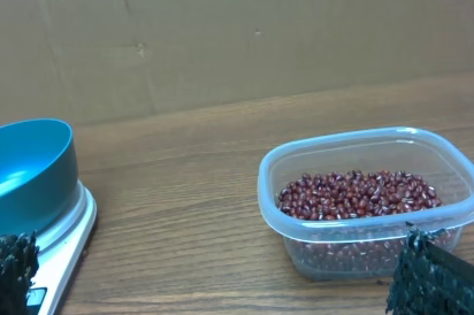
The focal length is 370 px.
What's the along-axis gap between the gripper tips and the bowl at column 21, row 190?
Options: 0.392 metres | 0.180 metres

0.180 metres

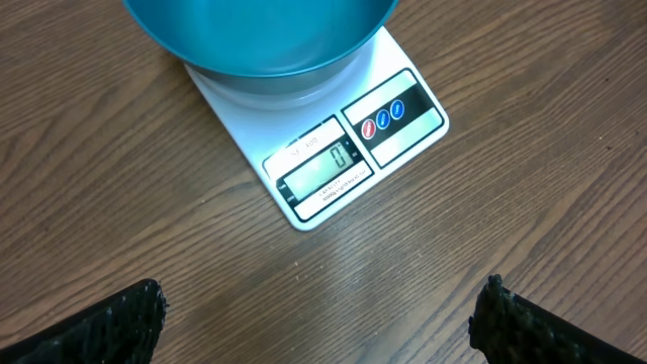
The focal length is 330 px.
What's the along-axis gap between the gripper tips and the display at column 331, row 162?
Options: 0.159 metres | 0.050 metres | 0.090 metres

0.159 metres

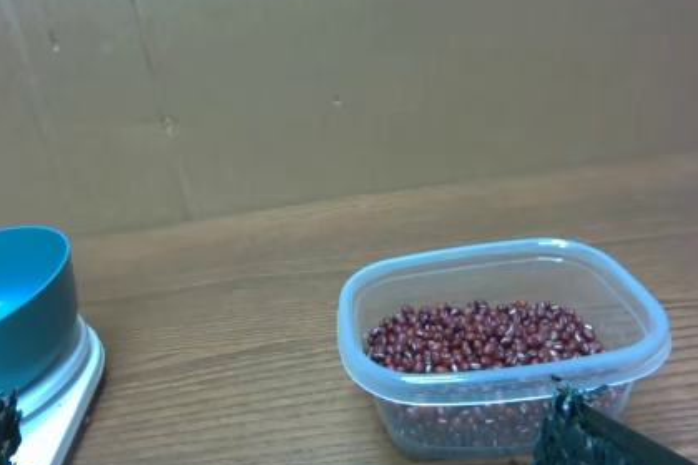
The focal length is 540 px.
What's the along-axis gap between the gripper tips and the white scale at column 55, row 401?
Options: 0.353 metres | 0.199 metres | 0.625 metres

0.199 metres

